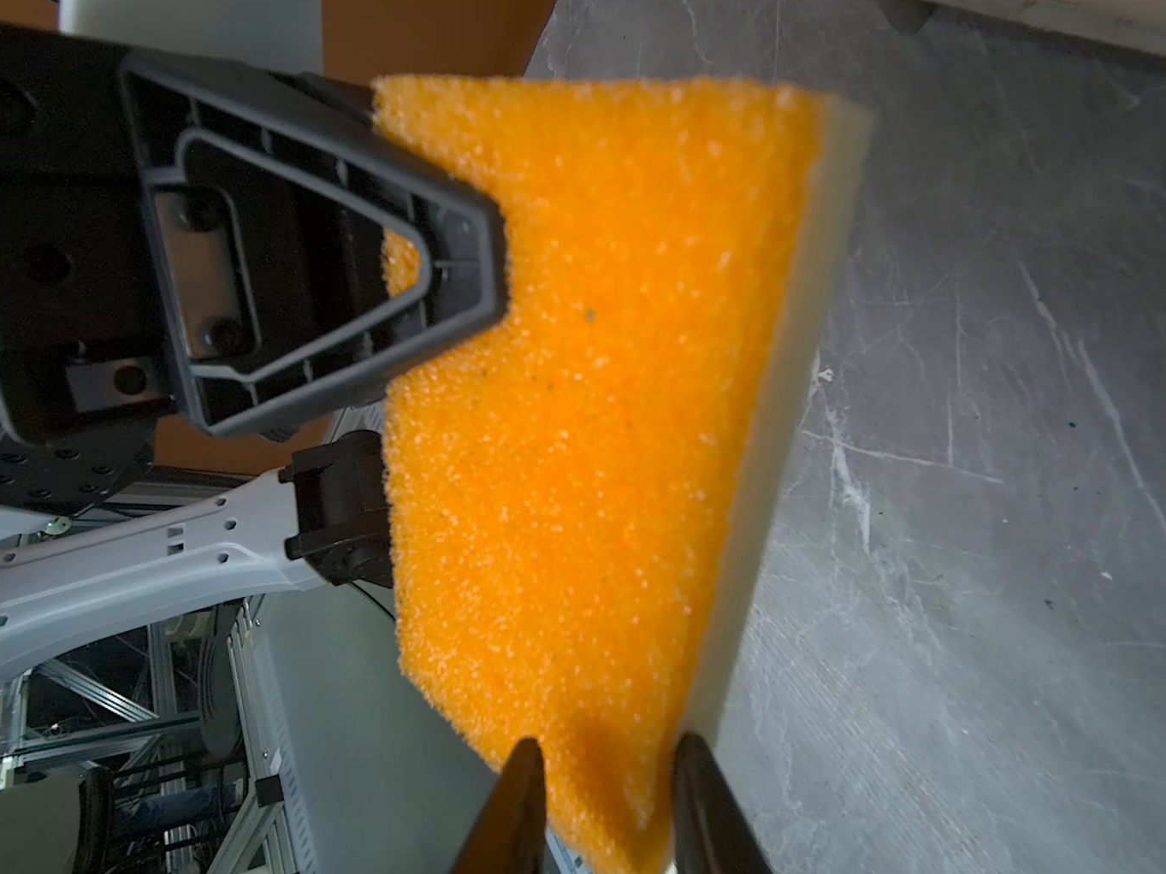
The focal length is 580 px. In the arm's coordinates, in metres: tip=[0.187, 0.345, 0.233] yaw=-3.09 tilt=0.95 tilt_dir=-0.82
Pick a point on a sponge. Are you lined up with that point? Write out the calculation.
Sponge: pixel (588, 444)
Spot straight below the gripper: (611, 761)
Gap right in the image ≈ 0.010 m (measured in the arm's xy plane; from this camera angle, the point appears left of the landing spot)
Gap up in the image ≈ 0.047 m
Image right, in the arm's axes = (cos(yaw), sin(yaw)) = (cos(-3.09), sin(-3.09)) = (-0.999, -0.052)
Image up, in the arm's axes = (-sin(yaw), cos(yaw)) = (0.052, -0.999)
Move = gap right · image right + gap up · image up = 0.010 · (-0.999, -0.052) + 0.047 · (0.052, -0.999) = (-0.008, -0.047) m
Goal = tip + move = (0.187, 0.345) + (-0.008, -0.047) = (0.179, 0.298) m
Length of the move = √((-0.008)² + (-0.047)²) = 0.048 m
Lined up (within 0.02 m)? 0.048 ≥ 0.02, so no
